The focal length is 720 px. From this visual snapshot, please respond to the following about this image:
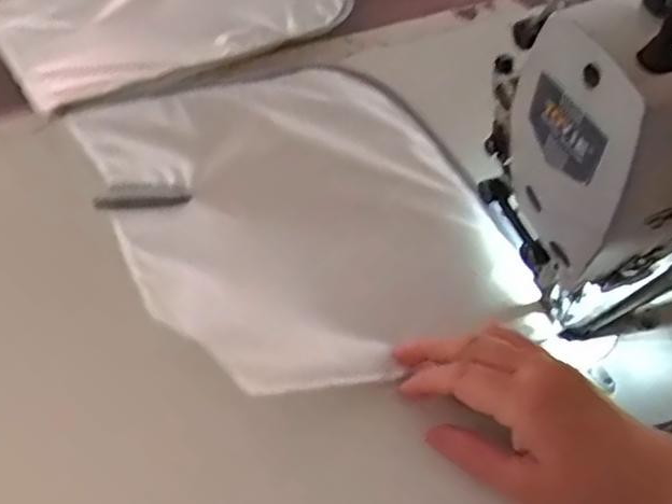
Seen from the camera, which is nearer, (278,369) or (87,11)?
(278,369)

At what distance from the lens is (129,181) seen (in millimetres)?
477

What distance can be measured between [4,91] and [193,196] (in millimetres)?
201

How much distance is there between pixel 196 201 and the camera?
492 millimetres

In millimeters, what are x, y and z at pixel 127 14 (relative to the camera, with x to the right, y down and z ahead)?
(-178, -203, 618)

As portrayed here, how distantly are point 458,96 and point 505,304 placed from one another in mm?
184

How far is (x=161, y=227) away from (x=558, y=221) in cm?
25.3

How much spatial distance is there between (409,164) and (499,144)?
0.421 feet

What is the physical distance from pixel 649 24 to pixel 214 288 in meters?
0.28

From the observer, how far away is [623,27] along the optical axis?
0.29 metres

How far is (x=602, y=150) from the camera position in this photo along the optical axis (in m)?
0.29

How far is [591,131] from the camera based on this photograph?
0.29 meters

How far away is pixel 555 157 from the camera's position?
32.5 centimetres

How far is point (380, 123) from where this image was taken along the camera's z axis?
541 millimetres

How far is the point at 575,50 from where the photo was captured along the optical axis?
0.29 meters

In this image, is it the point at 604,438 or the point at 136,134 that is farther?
the point at 136,134

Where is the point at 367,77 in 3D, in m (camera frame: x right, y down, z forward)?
(0.026, -0.142, 0.582)

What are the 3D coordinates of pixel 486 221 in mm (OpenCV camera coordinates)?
(102, -21, 488)

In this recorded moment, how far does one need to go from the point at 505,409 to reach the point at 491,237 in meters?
0.15

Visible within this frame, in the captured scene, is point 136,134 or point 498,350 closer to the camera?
point 498,350

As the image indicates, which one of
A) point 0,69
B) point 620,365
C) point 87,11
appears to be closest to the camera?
point 620,365

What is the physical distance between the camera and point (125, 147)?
502mm

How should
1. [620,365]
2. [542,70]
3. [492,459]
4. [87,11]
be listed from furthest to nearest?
[87,11] > [620,365] > [492,459] > [542,70]
